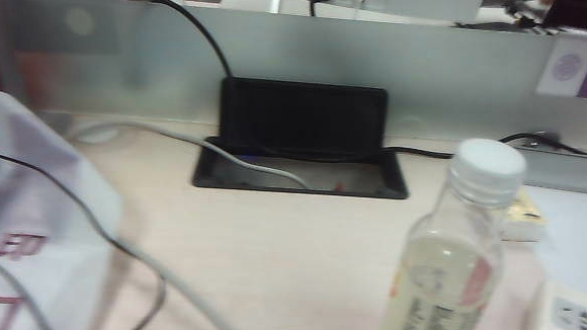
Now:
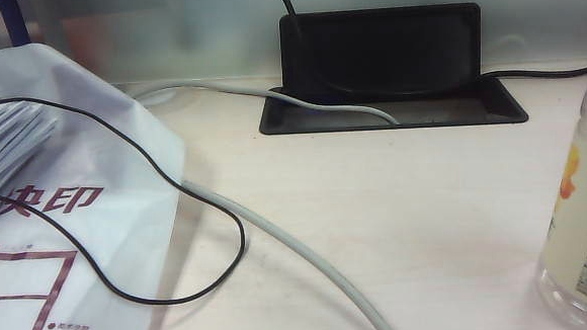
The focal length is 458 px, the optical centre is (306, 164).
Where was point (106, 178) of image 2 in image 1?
[50, 227]
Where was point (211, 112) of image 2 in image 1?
[149, 156]
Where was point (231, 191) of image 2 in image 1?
[157, 243]
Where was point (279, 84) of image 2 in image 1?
[216, 133]
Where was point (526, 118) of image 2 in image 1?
[408, 196]
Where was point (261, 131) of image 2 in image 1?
[192, 182]
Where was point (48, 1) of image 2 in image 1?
[6, 36]
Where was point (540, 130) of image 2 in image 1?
[416, 209]
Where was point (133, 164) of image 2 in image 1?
[75, 216]
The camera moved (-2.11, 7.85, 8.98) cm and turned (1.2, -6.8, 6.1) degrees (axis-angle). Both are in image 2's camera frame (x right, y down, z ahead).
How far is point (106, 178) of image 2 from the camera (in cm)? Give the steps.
Match in image 1: (50, 227)
Lens distortion: small
Without the rotation = (50, 227) rotated by (-1.2, 6.8, -6.1) degrees = (124, 256)
Shift in y = 256 - 178 = 78 px
Pixels from centre = 256 - 164 = 92 px
Depth = (focal length * move down - pixels from centre * move ahead) / shift = (458 * 7.85 - 92 * 8.98) / 78 = (3595.3 - 826.16) / 78 = 2769.14 / 78 = 35.5 cm
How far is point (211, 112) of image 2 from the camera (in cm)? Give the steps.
Match in image 1: (149, 156)
Lens distortion: small
Without the rotation = (149, 156) rotated by (-1.2, 6.8, -6.1) degrees = (208, 179)
Shift in y = 179 - 112 = 67 px
Pixels from centre = 179 - 164 = 15 px
Depth = (focal length * move down - pixels from centre * move ahead) / shift = (458 * 7.85 - 15 * 8.98) / 67 = (3595.3 - 134.7) / 67 = 3460.6 / 67 = 51.7 cm
